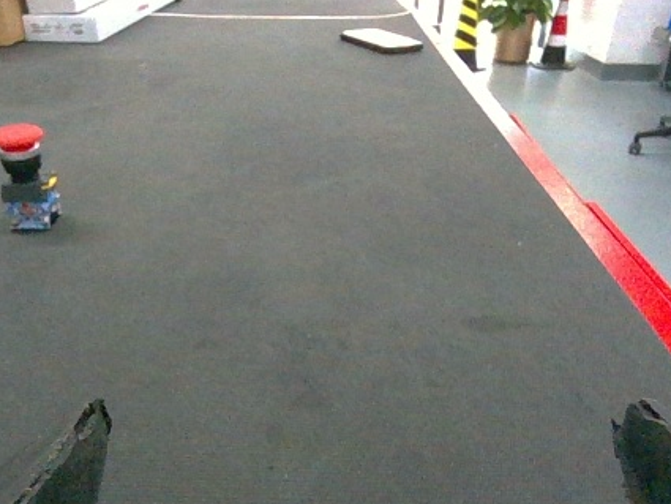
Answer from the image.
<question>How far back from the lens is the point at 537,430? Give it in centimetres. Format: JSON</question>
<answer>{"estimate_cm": 33}</answer>
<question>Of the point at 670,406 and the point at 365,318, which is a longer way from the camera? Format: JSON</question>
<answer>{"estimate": "point at 365,318"}</answer>
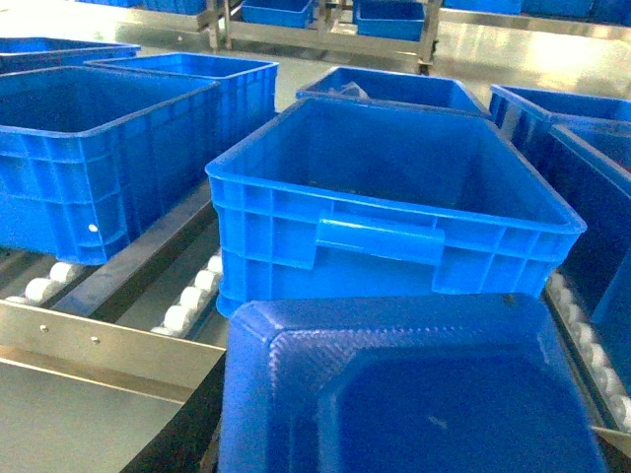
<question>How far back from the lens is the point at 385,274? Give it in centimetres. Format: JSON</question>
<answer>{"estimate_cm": 36}</answer>
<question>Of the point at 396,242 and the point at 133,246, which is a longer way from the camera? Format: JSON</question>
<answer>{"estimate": "point at 133,246"}</answer>
